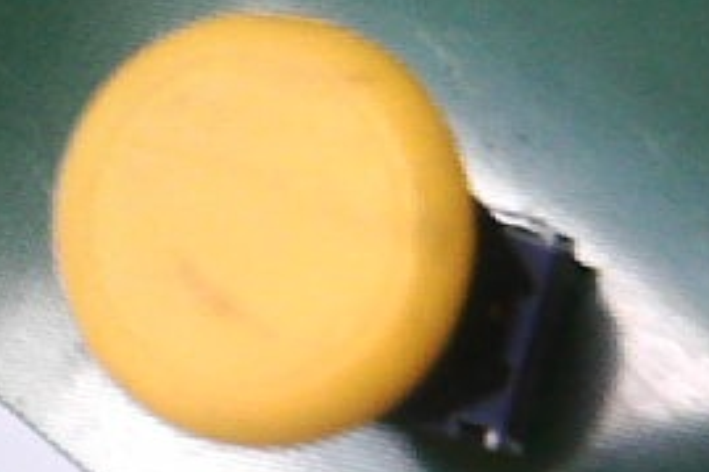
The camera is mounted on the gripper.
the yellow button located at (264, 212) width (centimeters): 3.7
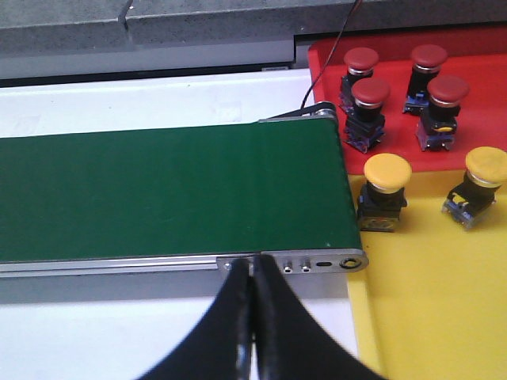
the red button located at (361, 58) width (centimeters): 3.6
